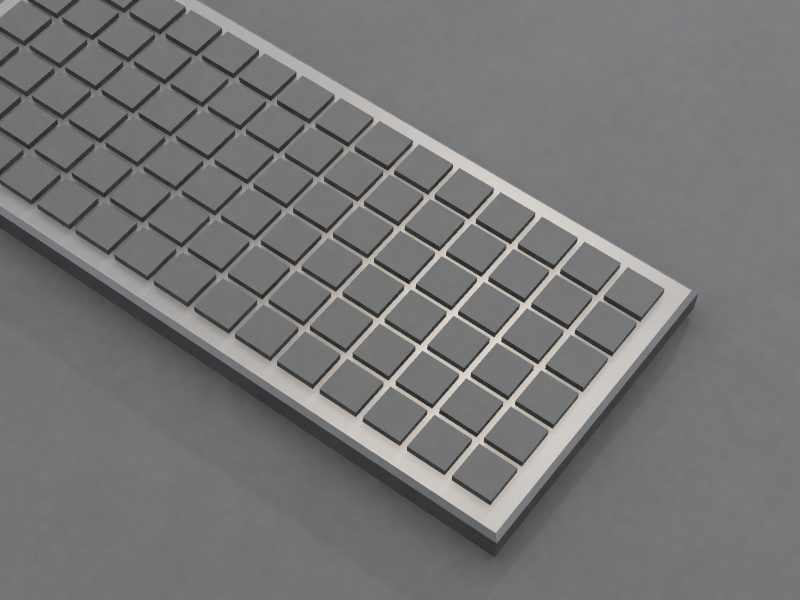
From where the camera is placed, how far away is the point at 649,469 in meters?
0.66

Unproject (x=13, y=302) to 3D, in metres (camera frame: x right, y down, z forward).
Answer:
(-0.143, 0.001, 0.689)

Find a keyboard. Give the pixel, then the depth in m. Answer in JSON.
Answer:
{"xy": [322, 252], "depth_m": 0.685}

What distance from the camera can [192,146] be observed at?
2.339 ft

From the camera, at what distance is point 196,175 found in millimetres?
708

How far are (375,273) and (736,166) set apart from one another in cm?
15.9

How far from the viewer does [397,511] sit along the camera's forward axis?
644 mm

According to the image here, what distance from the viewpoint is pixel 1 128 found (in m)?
0.71

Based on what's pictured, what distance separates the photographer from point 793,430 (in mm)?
668

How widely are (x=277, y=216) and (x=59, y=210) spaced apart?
81 millimetres

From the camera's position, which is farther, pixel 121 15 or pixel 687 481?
pixel 121 15

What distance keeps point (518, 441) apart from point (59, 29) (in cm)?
25.7

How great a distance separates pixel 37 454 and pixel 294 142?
0.16 meters

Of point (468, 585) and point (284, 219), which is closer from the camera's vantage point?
point (468, 585)

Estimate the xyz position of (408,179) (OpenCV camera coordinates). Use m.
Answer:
(0.003, -0.046, 0.707)

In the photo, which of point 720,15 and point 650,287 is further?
point 720,15

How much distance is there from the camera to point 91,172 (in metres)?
0.70

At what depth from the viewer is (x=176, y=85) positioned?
0.73 m
